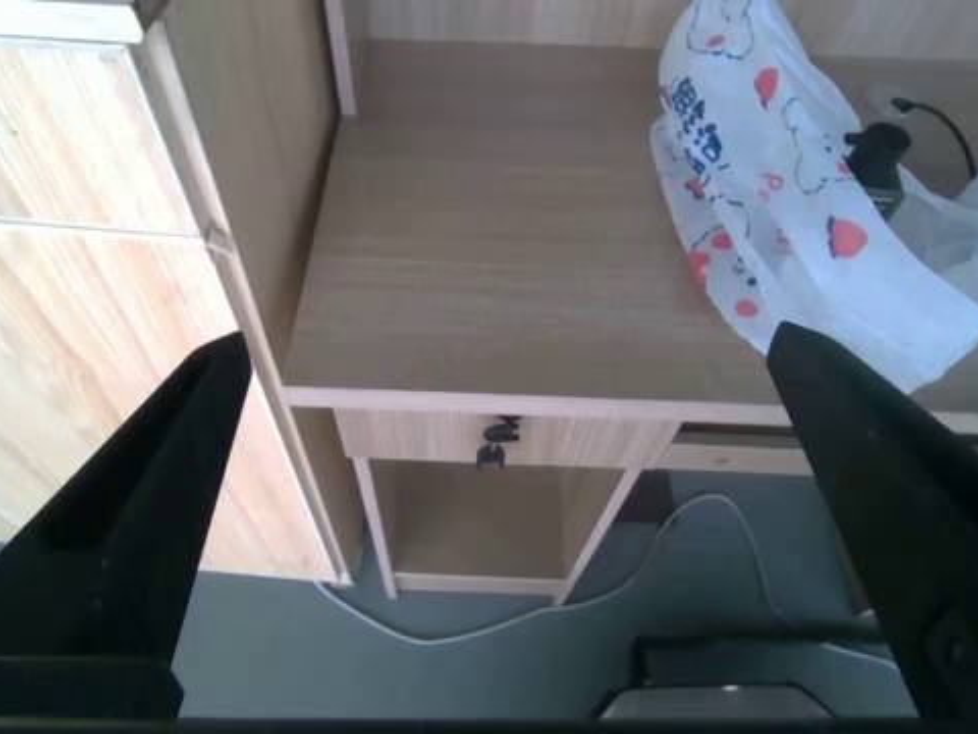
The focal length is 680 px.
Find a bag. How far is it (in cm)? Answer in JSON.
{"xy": [799, 257], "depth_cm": 48.1}
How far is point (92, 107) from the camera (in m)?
0.362
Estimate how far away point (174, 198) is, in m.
0.411
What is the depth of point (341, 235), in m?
0.592
